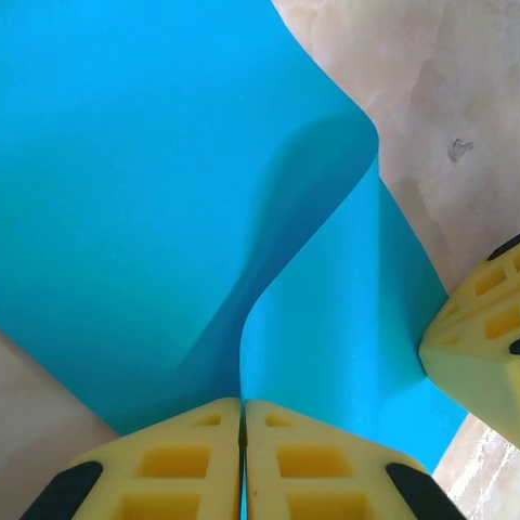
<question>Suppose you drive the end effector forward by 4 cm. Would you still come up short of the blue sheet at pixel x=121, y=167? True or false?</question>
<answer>false</answer>
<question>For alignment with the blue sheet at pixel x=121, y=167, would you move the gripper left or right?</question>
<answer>left</answer>
